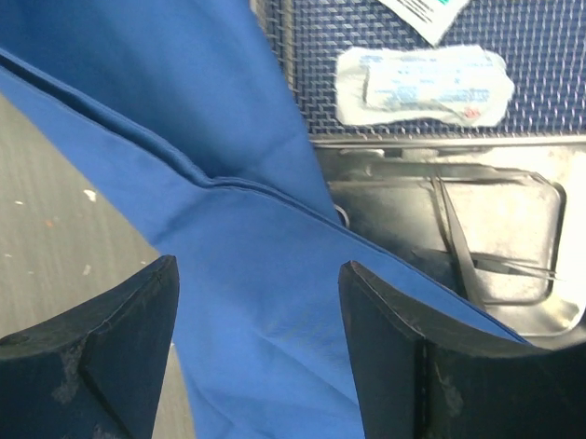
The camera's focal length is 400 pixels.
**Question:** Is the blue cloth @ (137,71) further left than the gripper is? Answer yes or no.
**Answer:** yes

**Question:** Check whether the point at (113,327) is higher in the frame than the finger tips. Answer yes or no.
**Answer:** no

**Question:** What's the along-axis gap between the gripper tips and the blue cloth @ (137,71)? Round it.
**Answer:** 16 cm

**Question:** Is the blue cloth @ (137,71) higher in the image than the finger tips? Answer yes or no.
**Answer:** yes

